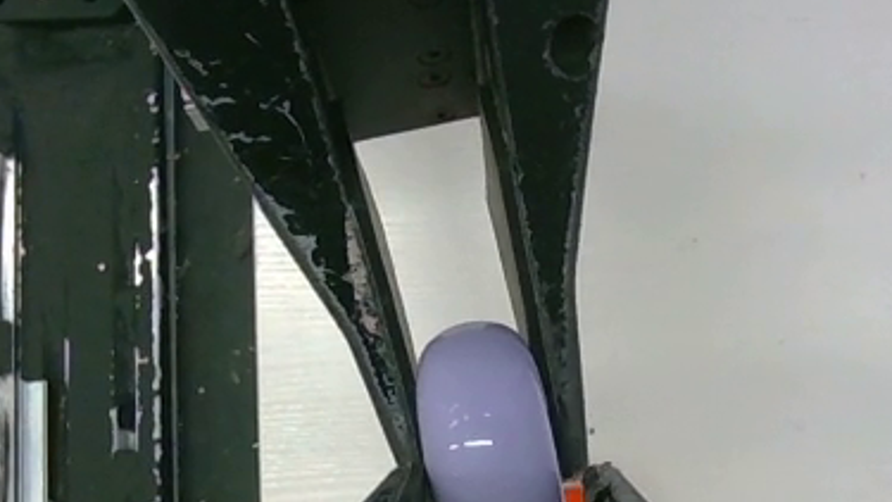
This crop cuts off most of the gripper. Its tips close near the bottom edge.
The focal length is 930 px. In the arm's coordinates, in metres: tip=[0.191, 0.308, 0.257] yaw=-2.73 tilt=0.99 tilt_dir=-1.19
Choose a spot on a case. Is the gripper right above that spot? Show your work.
Case: at (491, 460)
Going straight down, the gripper lands at: (506, 483)
Error right in the image ≈ -0.003 m
Error up in the image ≈ 0.003 m
Image right, in the arm's axes = (cos(yaw), sin(yaw)) = (cos(-2.73), sin(-2.73)) = (-0.916, -0.400)
Image up, in the arm's axes = (-sin(yaw), cos(yaw)) = (0.400, -0.916)
Move = error right · image right + error up · image up = -0.003 · (-0.916, -0.400) + 0.003 · (0.400, -0.916) = (0.004, -0.002) m
New position = tip + move = (0.191, 0.308) + (0.004, -0.002) = (0.195, 0.306) m
Distance to move = √(0.004² + (-0.002)²) = 0.004 m
Lined up (within 0.02 m)? 0.004 < 0.02, so yes
